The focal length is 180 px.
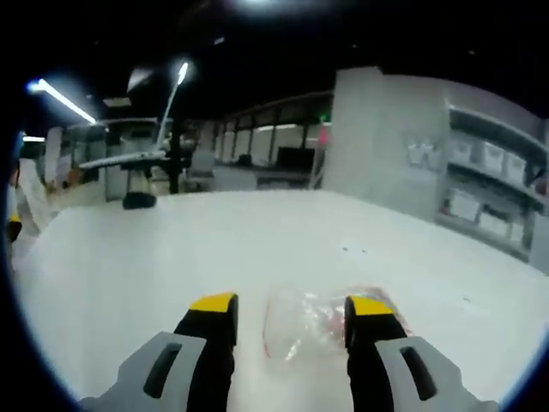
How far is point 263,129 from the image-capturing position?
414.8cm

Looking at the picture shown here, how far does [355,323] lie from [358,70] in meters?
3.388

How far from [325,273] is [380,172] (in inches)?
94.97

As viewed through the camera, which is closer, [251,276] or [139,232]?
[251,276]

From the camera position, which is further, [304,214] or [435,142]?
[435,142]

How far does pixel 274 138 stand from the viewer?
13.026 ft

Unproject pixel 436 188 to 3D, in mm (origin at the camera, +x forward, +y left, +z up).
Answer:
(1616, -1789, 304)

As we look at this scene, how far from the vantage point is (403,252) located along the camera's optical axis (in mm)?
303

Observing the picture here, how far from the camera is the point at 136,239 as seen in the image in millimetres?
217

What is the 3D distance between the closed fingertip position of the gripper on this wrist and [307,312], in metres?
0.047

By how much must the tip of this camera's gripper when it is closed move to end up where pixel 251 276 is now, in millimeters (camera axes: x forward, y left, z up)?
(71, 51, -17)

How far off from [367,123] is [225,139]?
398.4 centimetres

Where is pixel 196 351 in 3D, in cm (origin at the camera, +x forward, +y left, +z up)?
(5.0, 3.5, -5.4)

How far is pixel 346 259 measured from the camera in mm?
266

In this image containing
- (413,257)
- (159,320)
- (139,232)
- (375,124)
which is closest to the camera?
(159,320)

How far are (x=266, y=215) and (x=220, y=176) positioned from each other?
2267 mm

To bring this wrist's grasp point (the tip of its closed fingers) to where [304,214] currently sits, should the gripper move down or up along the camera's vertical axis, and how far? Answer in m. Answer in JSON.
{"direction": "up", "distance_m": 0.054}

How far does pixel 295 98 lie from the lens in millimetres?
3468

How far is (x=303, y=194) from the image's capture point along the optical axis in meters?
0.794

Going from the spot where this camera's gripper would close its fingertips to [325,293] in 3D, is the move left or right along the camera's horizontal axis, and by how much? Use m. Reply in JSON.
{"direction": "right", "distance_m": 0.032}

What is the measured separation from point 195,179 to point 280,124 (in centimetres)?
229.2

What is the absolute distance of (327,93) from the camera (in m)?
2.951

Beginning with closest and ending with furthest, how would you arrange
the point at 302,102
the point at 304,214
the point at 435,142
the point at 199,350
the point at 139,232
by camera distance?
the point at 199,350, the point at 139,232, the point at 304,214, the point at 435,142, the point at 302,102

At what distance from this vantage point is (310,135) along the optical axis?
3.335 meters

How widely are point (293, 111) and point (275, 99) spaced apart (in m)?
0.747

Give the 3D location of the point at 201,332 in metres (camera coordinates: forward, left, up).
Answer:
(0.062, 0.038, -0.054)
